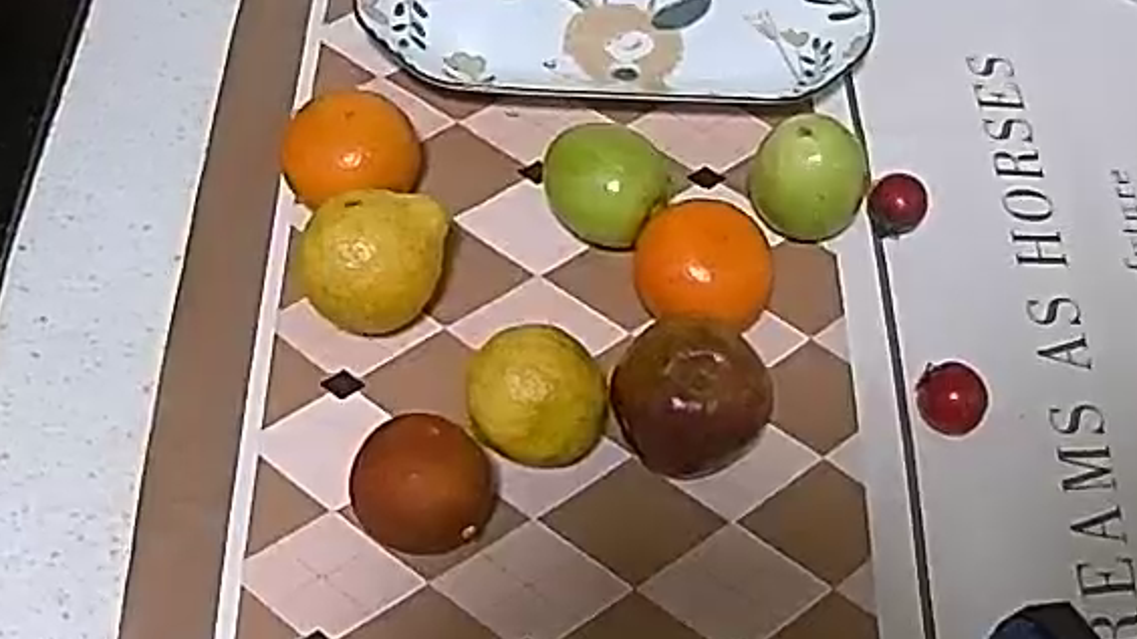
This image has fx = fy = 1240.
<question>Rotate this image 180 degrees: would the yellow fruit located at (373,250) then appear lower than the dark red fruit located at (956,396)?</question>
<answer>yes</answer>
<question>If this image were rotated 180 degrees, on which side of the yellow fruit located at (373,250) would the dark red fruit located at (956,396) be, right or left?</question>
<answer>left</answer>
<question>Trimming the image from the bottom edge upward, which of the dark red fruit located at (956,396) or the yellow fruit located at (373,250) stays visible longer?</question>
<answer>the yellow fruit</answer>
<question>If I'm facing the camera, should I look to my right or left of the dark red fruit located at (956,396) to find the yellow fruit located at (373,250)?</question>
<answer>right</answer>
